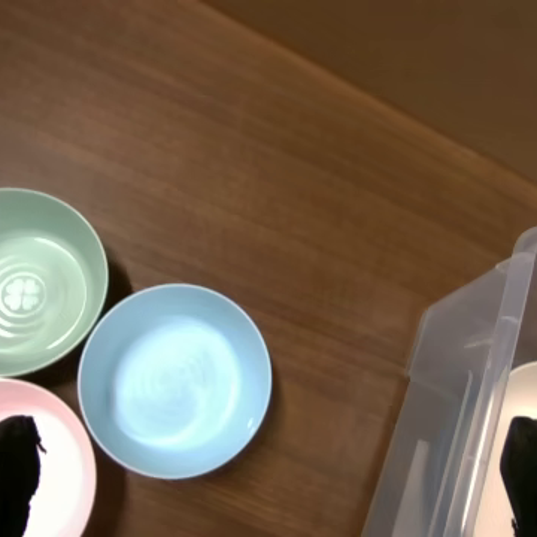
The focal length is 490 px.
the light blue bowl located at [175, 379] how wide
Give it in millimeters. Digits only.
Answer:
122
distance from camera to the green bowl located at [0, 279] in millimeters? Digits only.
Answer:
338
